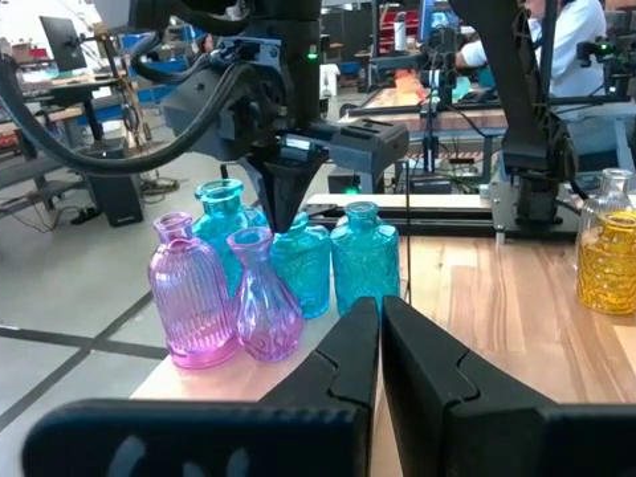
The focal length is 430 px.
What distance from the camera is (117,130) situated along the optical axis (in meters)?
5.15

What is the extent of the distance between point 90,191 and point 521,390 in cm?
394.8

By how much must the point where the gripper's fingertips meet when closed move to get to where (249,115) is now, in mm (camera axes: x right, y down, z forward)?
(-58, -95, 157)

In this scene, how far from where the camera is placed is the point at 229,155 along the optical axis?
0.28 m

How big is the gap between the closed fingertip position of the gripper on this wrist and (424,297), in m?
0.42

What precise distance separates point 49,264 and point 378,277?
314.5cm

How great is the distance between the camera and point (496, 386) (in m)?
0.06

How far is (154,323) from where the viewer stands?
212.4 cm

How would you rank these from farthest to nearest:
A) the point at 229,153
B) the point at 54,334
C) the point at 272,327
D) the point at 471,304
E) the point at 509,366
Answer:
the point at 54,334 > the point at 471,304 > the point at 509,366 > the point at 272,327 > the point at 229,153

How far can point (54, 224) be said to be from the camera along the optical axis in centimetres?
365.3

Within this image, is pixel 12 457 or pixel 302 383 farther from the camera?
pixel 12 457

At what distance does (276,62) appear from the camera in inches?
10.43

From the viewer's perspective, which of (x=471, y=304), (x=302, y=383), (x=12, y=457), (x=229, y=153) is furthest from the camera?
(x=12, y=457)

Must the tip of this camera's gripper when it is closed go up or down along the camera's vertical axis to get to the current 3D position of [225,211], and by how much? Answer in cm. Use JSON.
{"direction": "up", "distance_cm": 4.5}

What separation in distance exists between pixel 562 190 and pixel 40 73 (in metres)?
5.06

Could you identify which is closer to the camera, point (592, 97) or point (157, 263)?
point (157, 263)

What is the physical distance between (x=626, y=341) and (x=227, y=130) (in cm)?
41.5

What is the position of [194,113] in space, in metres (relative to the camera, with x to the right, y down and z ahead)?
(-0.073, -0.074, 0.258)

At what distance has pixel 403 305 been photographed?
0.10 metres

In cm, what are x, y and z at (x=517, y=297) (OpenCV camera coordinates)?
(23.3, 6.9, 48.5)

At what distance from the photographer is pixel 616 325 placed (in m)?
0.42

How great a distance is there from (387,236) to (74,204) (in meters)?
4.03

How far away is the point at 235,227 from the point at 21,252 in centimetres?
344.7

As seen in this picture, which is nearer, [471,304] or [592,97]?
[471,304]

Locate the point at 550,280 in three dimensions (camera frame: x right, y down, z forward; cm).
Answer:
(28.7, 5.2, 51.1)

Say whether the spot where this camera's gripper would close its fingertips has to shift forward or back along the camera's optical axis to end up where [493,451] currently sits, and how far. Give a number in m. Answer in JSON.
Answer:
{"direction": "back", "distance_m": 0.063}

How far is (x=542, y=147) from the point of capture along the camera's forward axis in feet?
1.75
